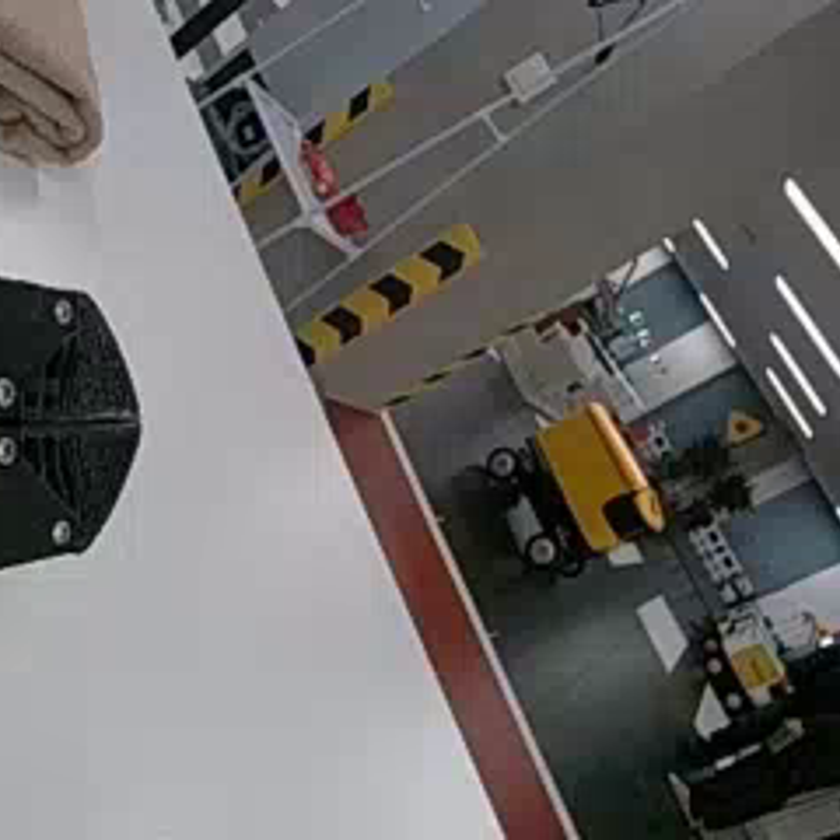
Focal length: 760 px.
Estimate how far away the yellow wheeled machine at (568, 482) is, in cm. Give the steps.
Real size ≈ 72.5 cm
Opposite edges: (543, 431), (604, 553)
Apparent size = √((604 - 543)² + (553 - 431)²) = 136 px
Distance from the camera = focal length · real size / apparent size = 760 · 72.5 / 136 = 405.1 cm
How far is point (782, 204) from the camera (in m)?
6.355
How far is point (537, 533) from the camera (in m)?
4.140
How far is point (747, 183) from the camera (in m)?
2.650
